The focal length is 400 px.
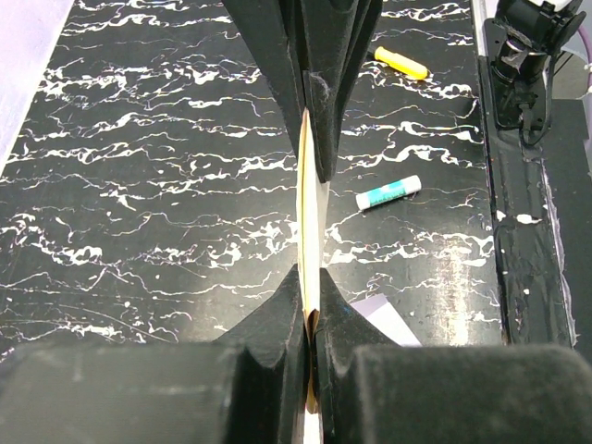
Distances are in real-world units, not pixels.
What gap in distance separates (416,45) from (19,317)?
2.196 ft

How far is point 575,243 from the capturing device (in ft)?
1.47

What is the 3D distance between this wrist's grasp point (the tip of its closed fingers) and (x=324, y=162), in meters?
0.04

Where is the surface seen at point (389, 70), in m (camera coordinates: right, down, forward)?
(0.141, -0.225, 0.590)

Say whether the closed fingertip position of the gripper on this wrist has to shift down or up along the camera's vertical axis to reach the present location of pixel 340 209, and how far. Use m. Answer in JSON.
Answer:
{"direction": "up", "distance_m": 0.035}

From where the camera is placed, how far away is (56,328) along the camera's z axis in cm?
50.8

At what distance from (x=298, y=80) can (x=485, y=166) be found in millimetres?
447

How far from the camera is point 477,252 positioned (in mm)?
464

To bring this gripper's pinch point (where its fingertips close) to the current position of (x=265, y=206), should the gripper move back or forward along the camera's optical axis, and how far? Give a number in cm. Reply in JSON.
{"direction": "forward", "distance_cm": 38.2}

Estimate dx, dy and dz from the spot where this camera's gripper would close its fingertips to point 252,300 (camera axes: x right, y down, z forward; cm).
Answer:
(-5.6, 7.5, 33.4)

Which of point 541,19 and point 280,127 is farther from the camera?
point 280,127

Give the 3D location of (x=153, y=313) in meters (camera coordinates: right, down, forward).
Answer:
(-0.174, 0.112, 0.497)

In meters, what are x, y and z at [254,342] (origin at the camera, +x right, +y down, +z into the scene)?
(-0.008, 0.024, 0.080)

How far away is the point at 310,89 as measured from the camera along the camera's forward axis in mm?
135

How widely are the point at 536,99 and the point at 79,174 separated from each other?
650mm

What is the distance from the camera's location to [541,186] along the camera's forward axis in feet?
1.59

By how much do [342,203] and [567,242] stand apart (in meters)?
0.27

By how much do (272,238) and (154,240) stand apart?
159 millimetres

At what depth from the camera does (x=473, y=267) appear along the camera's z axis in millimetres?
457

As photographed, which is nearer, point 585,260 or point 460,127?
point 585,260

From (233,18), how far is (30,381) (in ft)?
0.38

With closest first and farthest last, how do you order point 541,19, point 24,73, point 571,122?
point 541,19
point 571,122
point 24,73

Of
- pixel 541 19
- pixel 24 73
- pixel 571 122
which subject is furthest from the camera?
pixel 24 73

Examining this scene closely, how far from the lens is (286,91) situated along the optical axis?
5.37 inches

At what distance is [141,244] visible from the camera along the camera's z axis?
21.13 inches

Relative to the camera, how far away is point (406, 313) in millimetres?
450
